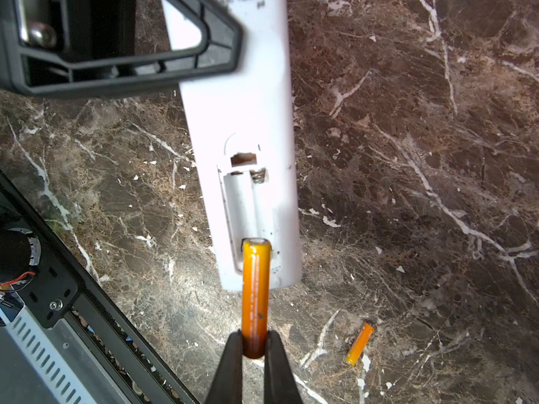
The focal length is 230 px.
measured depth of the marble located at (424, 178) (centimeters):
25.7
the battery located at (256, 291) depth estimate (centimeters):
8.5
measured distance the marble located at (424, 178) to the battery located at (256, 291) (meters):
0.265
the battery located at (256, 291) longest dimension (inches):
1.7
